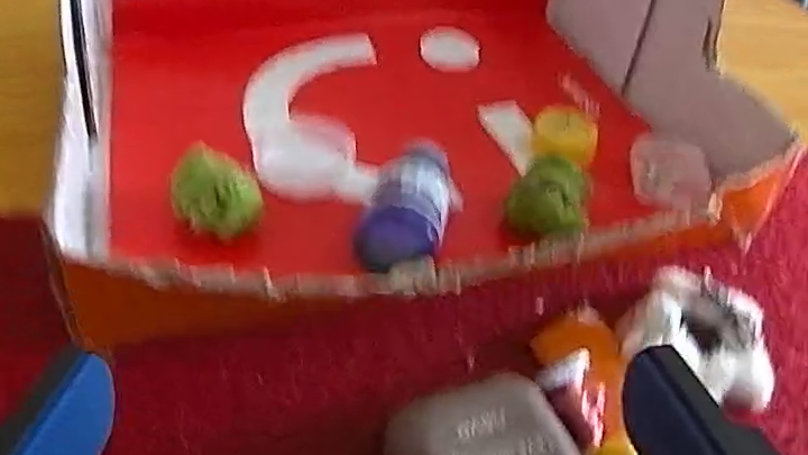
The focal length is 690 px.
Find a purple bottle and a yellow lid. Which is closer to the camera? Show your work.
Purple bottle: pixel (407, 214), depth ~ 21.2 cm
Yellow lid: pixel (565, 133), depth ~ 28.6 cm
Depths: 21.2 < 28.6
Answer: purple bottle
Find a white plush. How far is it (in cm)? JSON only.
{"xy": [703, 324], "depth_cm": 21.3}
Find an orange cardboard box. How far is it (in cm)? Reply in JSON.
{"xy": [186, 301], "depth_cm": 18.0}
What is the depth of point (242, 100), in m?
0.307
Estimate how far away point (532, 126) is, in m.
0.314
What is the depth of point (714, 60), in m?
0.286
